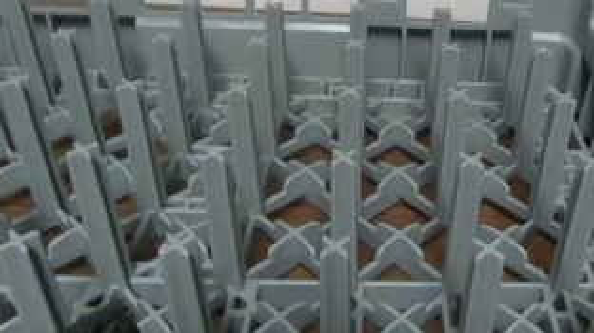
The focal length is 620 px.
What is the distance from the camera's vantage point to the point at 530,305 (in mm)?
292

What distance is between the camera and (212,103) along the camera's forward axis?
17.88 inches

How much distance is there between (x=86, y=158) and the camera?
10.79 inches

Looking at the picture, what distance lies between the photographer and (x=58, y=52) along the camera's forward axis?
378mm

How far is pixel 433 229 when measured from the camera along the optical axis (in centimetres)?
33.6

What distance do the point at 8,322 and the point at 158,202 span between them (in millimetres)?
91

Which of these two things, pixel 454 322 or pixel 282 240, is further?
pixel 282 240

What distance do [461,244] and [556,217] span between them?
0.093 meters

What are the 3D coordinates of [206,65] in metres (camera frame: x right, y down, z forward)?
(-0.061, -0.072, 0.450)

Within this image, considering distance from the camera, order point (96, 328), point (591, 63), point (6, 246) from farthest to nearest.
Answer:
point (591, 63) → point (6, 246) → point (96, 328)

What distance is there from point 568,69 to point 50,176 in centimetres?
33.6

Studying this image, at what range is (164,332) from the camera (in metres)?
0.288

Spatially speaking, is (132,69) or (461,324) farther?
(132,69)

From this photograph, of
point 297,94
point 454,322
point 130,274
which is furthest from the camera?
point 297,94

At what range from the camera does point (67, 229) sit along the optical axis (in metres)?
0.352

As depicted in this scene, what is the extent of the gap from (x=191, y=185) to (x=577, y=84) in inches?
10.51

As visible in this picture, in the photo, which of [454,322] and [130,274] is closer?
[454,322]

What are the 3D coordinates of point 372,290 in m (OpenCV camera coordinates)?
(0.037, 0.059, 0.302)

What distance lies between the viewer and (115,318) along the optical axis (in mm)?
96

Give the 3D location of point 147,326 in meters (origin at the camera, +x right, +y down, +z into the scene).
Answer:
(-0.062, 0.069, 0.292)

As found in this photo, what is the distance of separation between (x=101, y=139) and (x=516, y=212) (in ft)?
0.826

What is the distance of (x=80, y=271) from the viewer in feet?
1.113

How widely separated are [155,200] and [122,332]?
0.868ft
